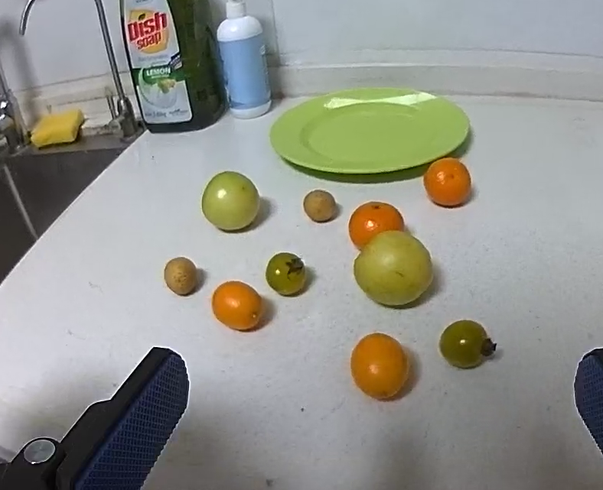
How far is the empty green plate at (370,141) from me, looking through this camera?
50.7 centimeters

Need depth of the surface at (544,423) from the camera.
22.2 centimeters

Is the surface at (112,206) or is the surface at (189,474) the farther one from the camera?
the surface at (112,206)

I need to know if the surface at (301,134) is closer than 20 centimeters to the camera.
no

is the surface at (92,115) further away than 35 centimeters from cam
yes

